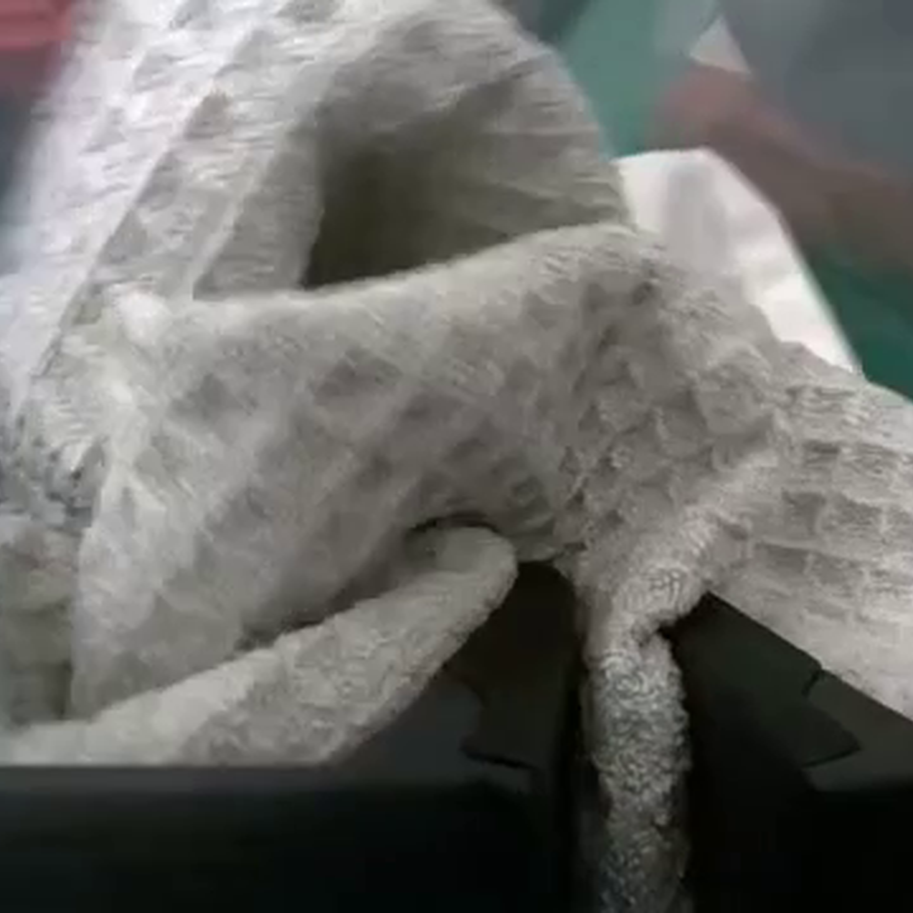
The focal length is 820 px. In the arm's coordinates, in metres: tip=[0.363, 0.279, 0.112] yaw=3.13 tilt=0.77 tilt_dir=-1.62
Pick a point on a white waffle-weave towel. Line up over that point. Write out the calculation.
White waffle-weave towel: at (543, 434)
Where the gripper would land: (601, 607)
Offset right in the image ~ -0.009 m
Offset up in the image ~ 0.013 m
Image right, in the arm's axes = (cos(yaw), sin(yaw)) = (cos(3.13), sin(3.13)) = (-1.000, 0.012)
Image up, in the arm's axes = (-sin(yaw), cos(yaw)) = (-0.012, -1.000)
Move = offset right * image right + offset up * image up = -0.009 * (-1.000, 0.012) + 0.013 * (-0.012, -1.000) = (0.009, -0.013) m
Target = tip + move = (0.363, 0.279) + (0.009, -0.013) = (0.372, 0.266) m
Distance to move = sqrt(0.009**2 + (-0.013)**2) = 0.016 m
Lined up already (within 0.02 m)? 0.016 < 0.02, so yes
